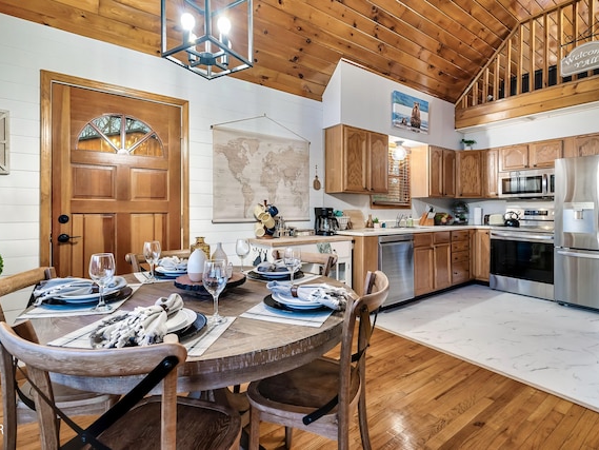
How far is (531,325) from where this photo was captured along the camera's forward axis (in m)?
3.50

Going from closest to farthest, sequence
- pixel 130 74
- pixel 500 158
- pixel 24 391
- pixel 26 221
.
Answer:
1. pixel 24 391
2. pixel 26 221
3. pixel 130 74
4. pixel 500 158

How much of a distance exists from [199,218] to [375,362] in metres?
2.09

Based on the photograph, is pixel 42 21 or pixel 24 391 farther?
pixel 42 21

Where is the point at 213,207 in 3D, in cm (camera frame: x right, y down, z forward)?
(-89, -19, 335)

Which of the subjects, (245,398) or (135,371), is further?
(245,398)

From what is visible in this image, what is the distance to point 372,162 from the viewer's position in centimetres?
437

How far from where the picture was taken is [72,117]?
2.59 m

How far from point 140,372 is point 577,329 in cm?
421

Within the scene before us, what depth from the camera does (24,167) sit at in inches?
93.6

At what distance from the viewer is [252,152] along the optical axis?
3643 mm

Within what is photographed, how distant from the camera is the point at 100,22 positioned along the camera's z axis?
8.54ft

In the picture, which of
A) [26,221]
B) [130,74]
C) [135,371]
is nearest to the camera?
[135,371]

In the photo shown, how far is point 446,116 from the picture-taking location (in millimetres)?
5567

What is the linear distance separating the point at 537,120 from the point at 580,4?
1615 mm

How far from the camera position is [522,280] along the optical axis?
15.2 ft

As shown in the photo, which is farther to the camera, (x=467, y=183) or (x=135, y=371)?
(x=467, y=183)

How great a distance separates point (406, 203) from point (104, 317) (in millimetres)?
4946

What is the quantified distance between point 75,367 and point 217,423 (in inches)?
23.8

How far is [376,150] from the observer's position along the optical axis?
443 cm

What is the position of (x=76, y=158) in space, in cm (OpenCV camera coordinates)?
(-182, -54, 262)

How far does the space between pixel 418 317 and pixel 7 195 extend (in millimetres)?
3954

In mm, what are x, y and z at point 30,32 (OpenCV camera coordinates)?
(-1995, -1425, 2377)
